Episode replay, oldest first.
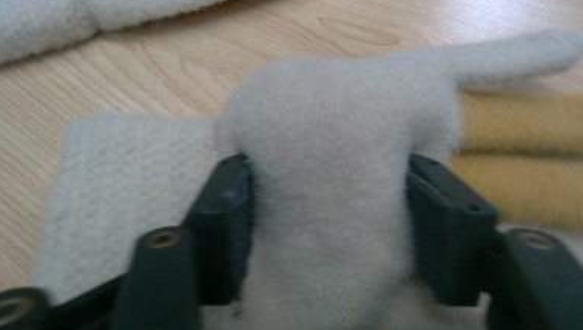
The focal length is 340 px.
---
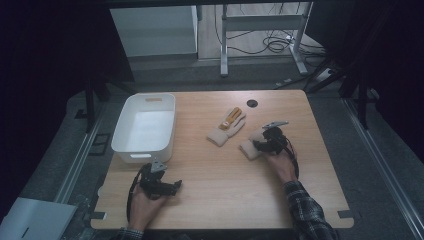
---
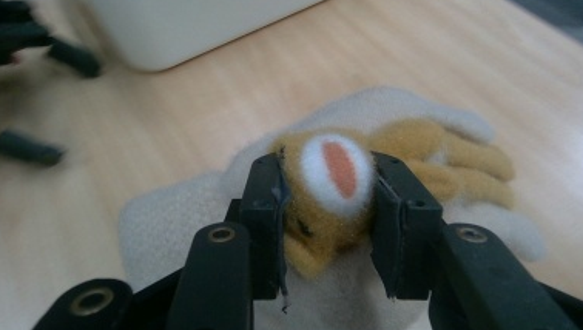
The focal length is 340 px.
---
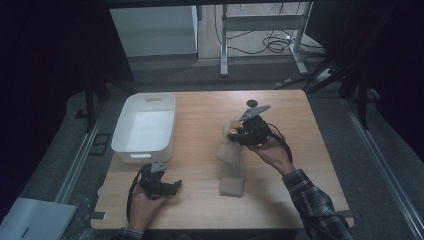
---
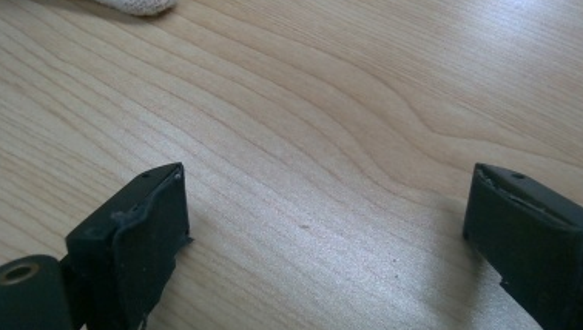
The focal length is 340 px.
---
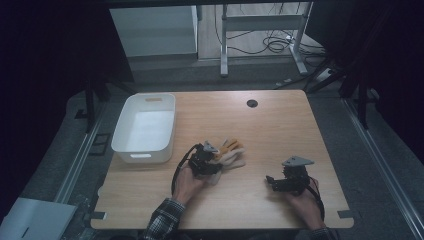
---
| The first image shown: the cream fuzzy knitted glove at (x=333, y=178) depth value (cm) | 9 |
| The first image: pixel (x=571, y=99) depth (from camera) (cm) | 12 |
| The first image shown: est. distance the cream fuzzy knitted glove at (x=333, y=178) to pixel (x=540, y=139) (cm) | 8 |
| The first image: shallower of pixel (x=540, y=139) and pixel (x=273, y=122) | pixel (x=273, y=122) |
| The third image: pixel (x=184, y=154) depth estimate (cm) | 27 |
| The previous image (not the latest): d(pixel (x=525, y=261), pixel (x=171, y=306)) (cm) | 9 |
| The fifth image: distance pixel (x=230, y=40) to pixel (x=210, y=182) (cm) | 6 |
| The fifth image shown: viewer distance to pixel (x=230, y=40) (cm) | 14 |
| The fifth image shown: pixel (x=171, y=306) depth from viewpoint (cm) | 9 |
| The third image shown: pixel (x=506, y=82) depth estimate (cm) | 30 |
